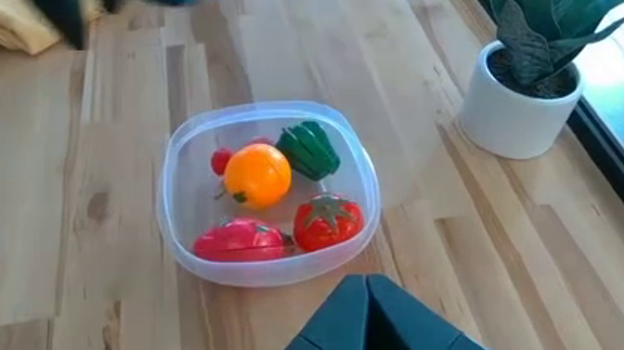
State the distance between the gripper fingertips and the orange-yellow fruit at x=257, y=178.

12.0 inches.

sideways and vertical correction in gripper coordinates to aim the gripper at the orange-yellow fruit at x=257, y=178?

Left by 2.5 inches / down by 2.3 inches.

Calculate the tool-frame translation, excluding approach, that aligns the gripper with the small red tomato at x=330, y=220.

Left by 0.1 inches / down by 3.3 inches.

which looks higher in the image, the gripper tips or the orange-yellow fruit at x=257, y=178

The orange-yellow fruit at x=257, y=178.

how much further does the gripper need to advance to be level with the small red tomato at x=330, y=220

10.1 inches.

